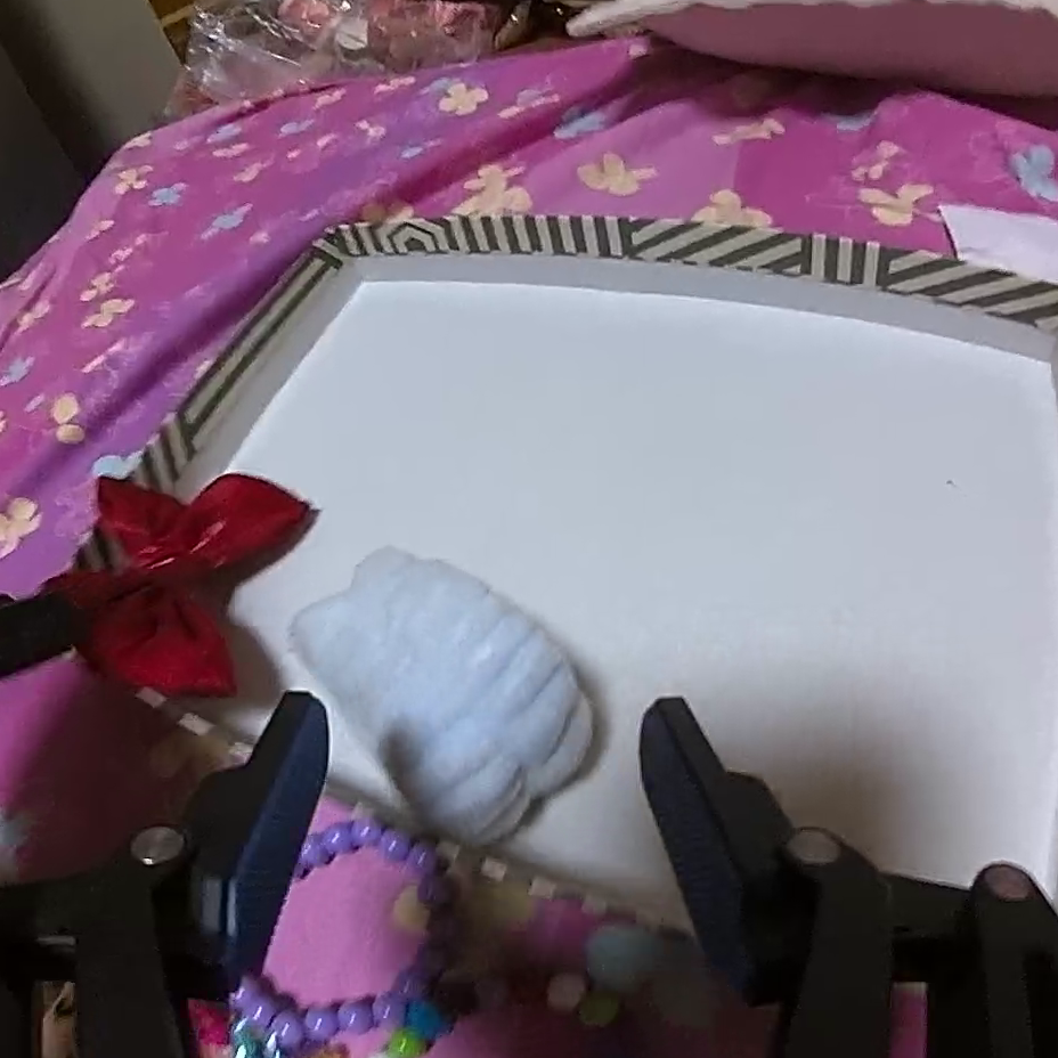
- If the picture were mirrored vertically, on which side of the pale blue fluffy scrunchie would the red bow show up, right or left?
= left
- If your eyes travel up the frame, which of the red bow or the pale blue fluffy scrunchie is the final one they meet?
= the red bow
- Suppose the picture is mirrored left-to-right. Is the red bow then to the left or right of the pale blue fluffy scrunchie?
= right
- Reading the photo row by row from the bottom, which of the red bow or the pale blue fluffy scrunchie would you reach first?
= the pale blue fluffy scrunchie
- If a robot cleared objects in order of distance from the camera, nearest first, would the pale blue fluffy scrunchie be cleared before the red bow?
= yes
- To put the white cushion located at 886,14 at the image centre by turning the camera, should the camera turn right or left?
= right
